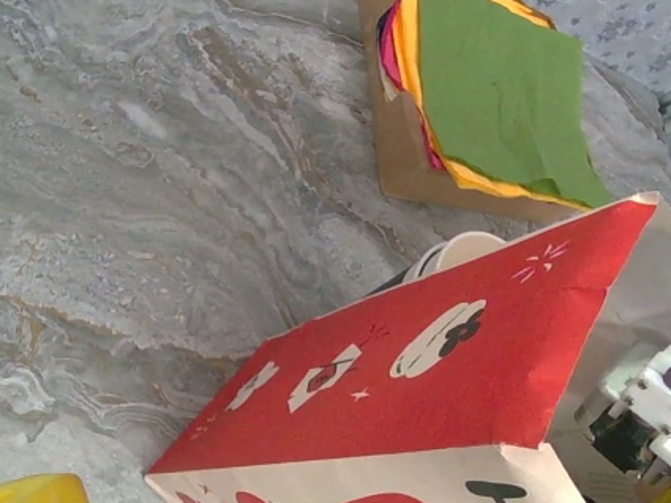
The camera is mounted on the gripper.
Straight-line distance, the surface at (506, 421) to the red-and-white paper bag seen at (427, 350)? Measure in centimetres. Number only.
6
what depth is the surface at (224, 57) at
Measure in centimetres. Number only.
45
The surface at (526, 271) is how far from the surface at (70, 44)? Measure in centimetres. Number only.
33
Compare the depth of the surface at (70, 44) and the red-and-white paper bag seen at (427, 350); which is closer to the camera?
red-and-white paper bag seen at (427, 350)
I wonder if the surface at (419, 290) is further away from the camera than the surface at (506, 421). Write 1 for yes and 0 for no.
1
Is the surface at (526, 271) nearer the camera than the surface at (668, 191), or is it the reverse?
surface at (526, 271)
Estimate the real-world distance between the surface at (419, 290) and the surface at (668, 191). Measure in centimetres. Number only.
65
